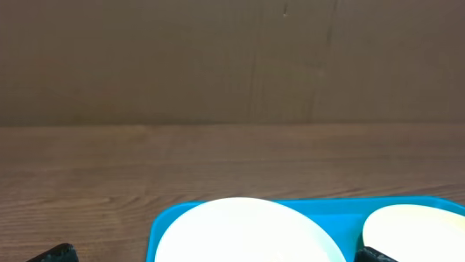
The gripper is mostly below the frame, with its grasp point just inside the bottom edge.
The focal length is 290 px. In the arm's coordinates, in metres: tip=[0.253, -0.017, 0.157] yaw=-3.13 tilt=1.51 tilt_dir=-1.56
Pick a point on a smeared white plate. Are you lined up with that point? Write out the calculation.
Smeared white plate: pixel (240, 250)
Going straight down, the gripper lands: below the image
Offset right in the image ~ 0.036 m
Offset up in the image ~ 0.155 m
Image right, in the arm's axes = (cos(yaw), sin(yaw)) = (cos(-3.13), sin(-3.13)) = (-1.000, -0.012)
Image up, in the arm's axes = (-sin(yaw), cos(yaw)) = (0.012, -1.000)
Move = offset right * image right + offset up * image up = 0.036 * (-1.000, -0.012) + 0.155 * (0.012, -1.000) = (-0.034, -0.155) m
Target = tip + move = (0.253, -0.017) + (-0.034, -0.155) = (0.219, -0.172) m
Length of the move = sqrt((-0.034)**2 + (-0.155)**2) = 0.159 m
Lined up (within 0.02 m)? 0.159 >= 0.02, so no
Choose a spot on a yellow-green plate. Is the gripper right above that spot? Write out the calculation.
Yellow-green plate: pixel (433, 232)
Going straight down, the gripper lands: below the image
Offset right in the image ~ 0.271 m
Offset up in the image ~ 0.185 m
Image right, in the arm's axes = (cos(yaw), sin(yaw)) = (cos(-3.13), sin(-3.13)) = (-1.000, -0.012)
Image up, in the arm's axes = (-sin(yaw), cos(yaw)) = (0.012, -1.000)
Move = offset right * image right + offset up * image up = 0.271 * (-1.000, -0.012) + 0.185 * (0.012, -1.000) = (-0.269, -0.188) m
Target = tip + move = (0.253, -0.017) + (-0.269, -0.188) = (-0.016, -0.205) m
Length of the move = sqrt((-0.269)**2 + (-0.188)**2) = 0.328 m
Lined up (within 0.02 m)? 0.328 >= 0.02, so no
